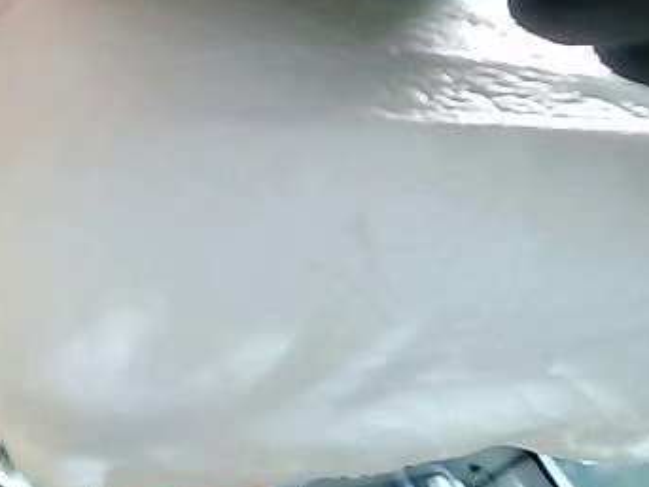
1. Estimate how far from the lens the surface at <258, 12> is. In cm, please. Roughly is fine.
8
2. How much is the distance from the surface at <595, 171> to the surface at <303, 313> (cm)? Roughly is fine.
5
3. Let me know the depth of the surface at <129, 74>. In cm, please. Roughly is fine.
8
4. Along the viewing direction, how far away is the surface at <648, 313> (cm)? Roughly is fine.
10
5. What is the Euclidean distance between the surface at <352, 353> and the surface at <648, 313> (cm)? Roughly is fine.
5
